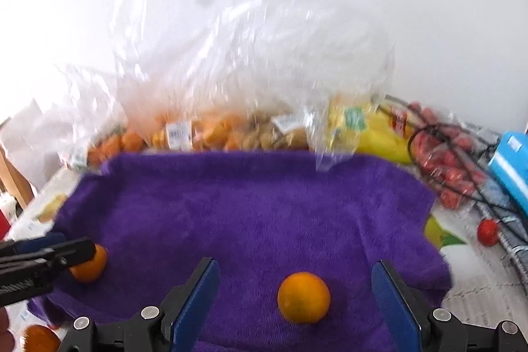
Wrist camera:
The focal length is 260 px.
Prompt: How much is the width of the small orange located at (303, 296) (cm)? No need to be exact. Tell me briefly.
Response: Approximately 3 cm.

Prompt: Camera-to-small orange located at (303, 296) range (cm)? No need to be exact. Answer in a sentence.
Response: The depth is 14 cm.

